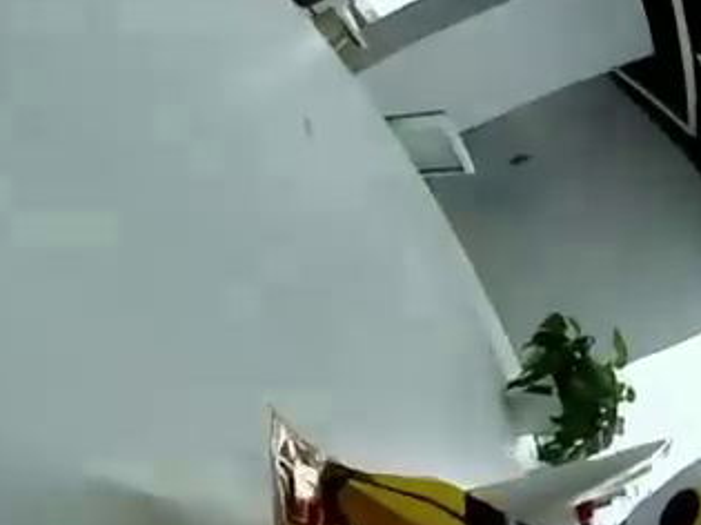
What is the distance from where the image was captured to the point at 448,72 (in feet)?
9.025

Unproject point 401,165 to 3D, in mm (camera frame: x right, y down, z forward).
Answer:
(114, -212, 1010)

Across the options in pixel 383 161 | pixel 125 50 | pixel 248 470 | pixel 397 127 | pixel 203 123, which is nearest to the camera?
pixel 248 470

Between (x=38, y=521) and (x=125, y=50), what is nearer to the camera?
(x=38, y=521)

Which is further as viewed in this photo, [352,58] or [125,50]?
[352,58]

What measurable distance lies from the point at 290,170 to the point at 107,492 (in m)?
0.307

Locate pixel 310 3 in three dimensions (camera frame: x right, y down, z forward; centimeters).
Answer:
(-20.2, -187.6, 300.8)

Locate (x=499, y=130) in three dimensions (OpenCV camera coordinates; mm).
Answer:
(1248, -1122, 3674)

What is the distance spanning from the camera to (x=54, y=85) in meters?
0.177

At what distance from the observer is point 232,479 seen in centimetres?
17.1

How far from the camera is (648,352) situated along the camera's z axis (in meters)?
2.302

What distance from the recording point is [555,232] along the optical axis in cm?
299.2

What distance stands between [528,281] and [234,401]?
296.3 centimetres

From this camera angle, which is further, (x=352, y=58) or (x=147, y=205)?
(x=352, y=58)

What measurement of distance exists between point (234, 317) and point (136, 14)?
9.20 inches

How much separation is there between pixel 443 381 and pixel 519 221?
2.867 meters

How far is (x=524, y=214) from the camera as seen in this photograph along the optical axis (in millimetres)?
3174

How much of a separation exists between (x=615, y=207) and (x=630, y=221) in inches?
5.89

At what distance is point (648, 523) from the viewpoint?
5.63 inches

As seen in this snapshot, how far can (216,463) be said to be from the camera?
0.167 meters

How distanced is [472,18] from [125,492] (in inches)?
116.29

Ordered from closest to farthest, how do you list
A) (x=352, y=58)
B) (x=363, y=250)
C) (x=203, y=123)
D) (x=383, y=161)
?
(x=203, y=123)
(x=363, y=250)
(x=383, y=161)
(x=352, y=58)

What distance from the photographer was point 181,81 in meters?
0.289
